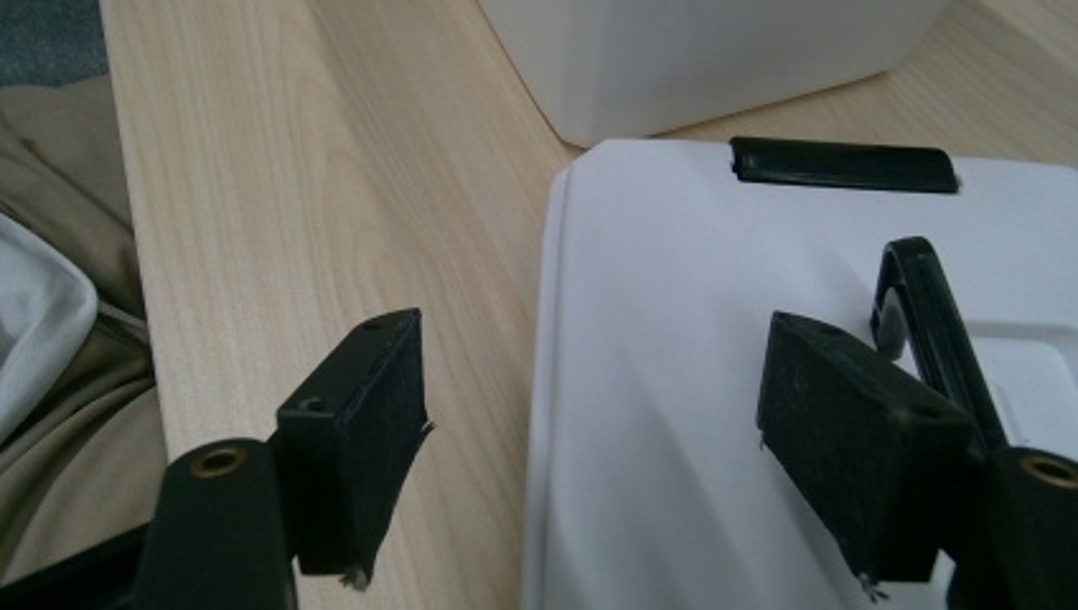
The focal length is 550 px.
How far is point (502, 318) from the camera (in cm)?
17.2
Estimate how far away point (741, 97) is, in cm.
20.2
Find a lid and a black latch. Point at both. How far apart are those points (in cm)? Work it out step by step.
Lid: pixel (687, 382), depth ≈ 13.6 cm
Black latch: pixel (842, 163), depth ≈ 16.7 cm
Offset in the image plane ≈ 8.4 cm
Depth offset = 16.7 - 13.6 = 3.1 cm
Distance = √(offset in the image plane² + depth offset²) = √(8.4² + 3.1²) = 9.0 cm
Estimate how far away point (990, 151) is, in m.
0.22
